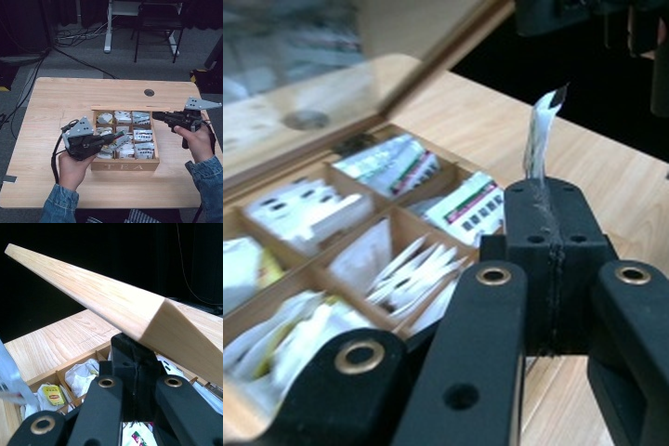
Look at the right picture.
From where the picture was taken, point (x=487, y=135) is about 51.3 cm away.
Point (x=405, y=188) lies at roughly 30.9 cm from the camera.
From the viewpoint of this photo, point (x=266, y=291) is 23.1 cm away.
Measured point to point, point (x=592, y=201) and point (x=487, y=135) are 16.4 cm apart.
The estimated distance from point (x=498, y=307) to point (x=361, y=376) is 2.4 cm.
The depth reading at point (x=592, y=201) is 42.4 cm.
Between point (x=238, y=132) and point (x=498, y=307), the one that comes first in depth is point (x=498, y=307).
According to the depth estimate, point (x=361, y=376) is 5.6 cm from the camera.
